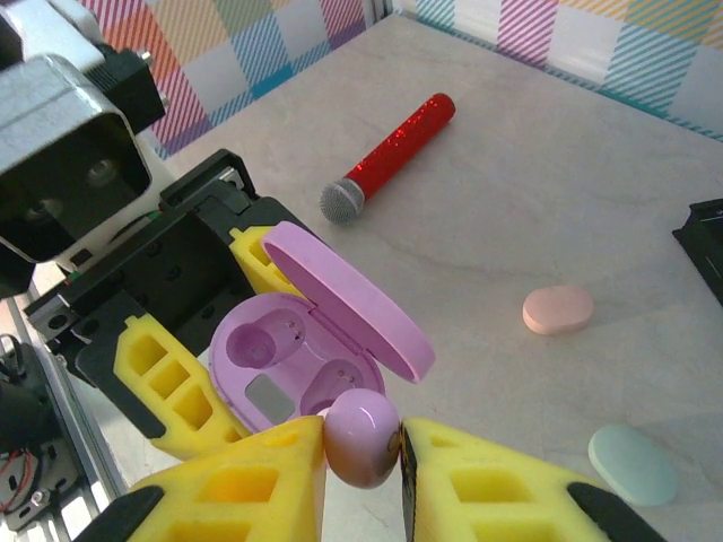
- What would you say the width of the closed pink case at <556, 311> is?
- It measures about 4.4 cm.
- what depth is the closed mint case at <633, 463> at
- It's roughly 32.1 cm from the lens.
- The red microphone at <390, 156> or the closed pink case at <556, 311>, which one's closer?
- It looks like the closed pink case is nearer.
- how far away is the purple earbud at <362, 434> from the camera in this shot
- 8.3 cm.
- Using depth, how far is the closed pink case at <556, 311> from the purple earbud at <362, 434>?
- That's roughly 36.1 cm.
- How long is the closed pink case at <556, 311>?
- 6.2 cm, roughly.
